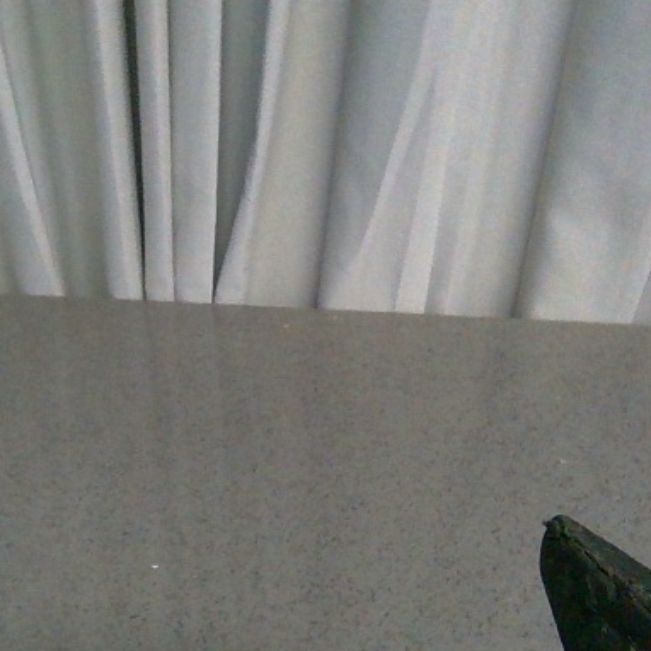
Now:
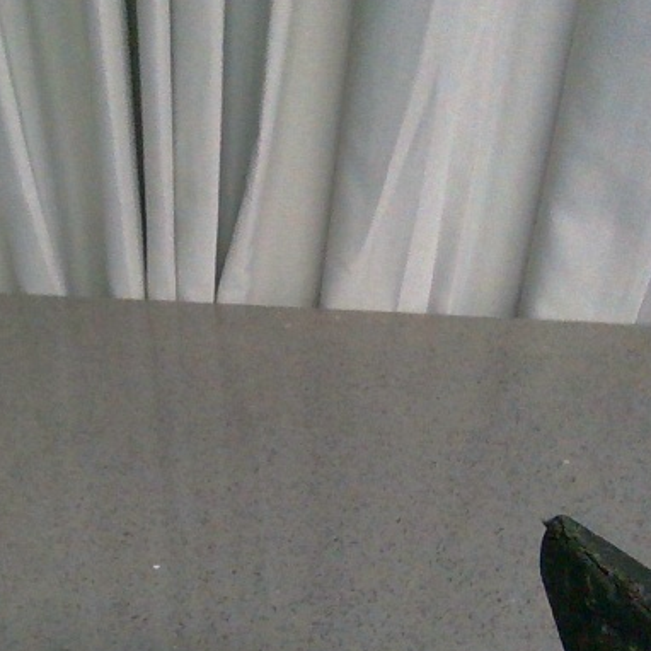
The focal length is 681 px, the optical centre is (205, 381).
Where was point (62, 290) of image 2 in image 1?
[60, 290]
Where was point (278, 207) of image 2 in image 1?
[276, 207]
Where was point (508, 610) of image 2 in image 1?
[505, 609]
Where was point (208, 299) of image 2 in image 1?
[207, 299]
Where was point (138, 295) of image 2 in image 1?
[137, 296]
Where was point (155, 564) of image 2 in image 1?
[154, 564]
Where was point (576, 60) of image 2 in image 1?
[573, 61]
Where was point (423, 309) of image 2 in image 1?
[421, 309]
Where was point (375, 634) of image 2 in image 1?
[373, 633]
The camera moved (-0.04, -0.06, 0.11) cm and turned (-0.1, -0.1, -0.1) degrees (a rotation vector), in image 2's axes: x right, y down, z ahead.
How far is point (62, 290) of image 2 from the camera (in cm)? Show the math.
In image 1: (60, 290)
Lens distortion: small
Corrected for the turn = (60, 290) rotated by (0.1, 0.1, 0.1) degrees = (61, 289)
Disparity in x = 61 - 62 = -1 px, too small to triangulate
Depth by eye ≈ 72.3 cm
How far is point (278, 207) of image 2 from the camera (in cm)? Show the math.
In image 1: (276, 207)
Lens distortion: small
Corrected for the turn = (276, 207) rotated by (0.1, 0.1, 0.1) degrees = (278, 206)
Disparity in y = 206 - 207 = -1 px, too small to triangulate
Depth by eye ≈ 62.3 cm
